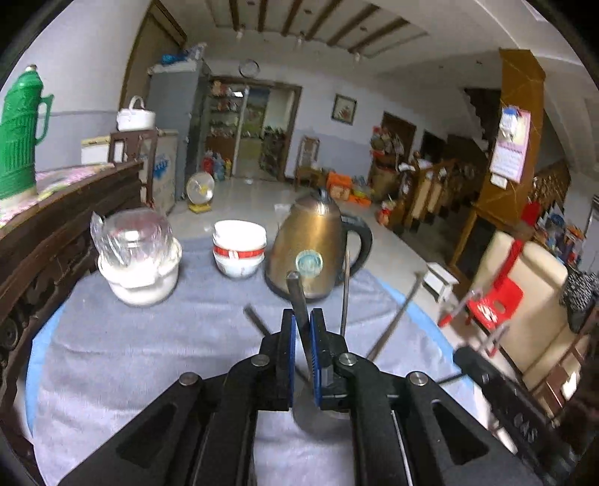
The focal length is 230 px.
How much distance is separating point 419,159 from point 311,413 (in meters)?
3.308

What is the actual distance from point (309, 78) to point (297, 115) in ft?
2.737

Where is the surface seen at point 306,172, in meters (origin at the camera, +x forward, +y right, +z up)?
(4.256, 0.149, 1.631)

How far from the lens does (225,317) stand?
15.92 inches

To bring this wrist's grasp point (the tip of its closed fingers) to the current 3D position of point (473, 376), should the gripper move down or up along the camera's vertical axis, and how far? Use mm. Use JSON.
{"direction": "down", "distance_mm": 53}

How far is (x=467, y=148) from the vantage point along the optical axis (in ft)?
12.178

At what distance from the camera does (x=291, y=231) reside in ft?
1.449

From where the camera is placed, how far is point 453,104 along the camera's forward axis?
11.302ft

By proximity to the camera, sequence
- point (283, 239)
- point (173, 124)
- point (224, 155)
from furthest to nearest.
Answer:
point (224, 155), point (173, 124), point (283, 239)

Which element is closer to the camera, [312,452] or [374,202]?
[312,452]

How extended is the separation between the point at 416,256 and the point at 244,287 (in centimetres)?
253.7

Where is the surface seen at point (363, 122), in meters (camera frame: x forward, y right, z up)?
(4.099, 1.355, 2.826)

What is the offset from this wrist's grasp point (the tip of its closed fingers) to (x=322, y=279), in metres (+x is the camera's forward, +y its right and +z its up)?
(0.334, 0.048, -0.012)

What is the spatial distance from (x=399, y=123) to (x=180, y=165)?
4526mm

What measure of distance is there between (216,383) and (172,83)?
3.004m

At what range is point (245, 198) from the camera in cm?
317.8

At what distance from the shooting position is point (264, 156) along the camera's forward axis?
14.713 feet

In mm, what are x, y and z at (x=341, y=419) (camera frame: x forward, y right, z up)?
(201, 47, -178)

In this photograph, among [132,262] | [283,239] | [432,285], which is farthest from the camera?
[432,285]

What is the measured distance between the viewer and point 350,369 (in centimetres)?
7.3

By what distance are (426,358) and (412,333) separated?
0.238 ft

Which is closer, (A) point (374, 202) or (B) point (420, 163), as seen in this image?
(B) point (420, 163)

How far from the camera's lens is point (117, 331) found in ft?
0.970

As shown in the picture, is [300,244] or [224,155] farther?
[224,155]

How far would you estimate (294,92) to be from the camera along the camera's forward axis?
141.19 inches

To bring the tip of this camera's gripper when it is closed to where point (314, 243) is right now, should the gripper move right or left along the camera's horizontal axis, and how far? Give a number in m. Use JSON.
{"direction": "right", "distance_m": 0.030}

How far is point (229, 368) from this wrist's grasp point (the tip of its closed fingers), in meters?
0.251
